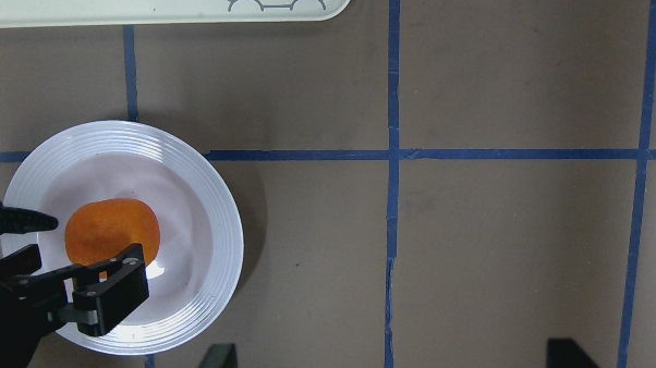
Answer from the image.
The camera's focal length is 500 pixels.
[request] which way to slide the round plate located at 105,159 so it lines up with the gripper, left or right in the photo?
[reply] right
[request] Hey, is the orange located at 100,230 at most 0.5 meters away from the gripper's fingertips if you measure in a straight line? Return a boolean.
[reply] true
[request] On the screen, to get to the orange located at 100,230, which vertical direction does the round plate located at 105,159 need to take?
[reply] down
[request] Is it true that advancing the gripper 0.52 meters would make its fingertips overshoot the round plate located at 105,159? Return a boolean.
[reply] true
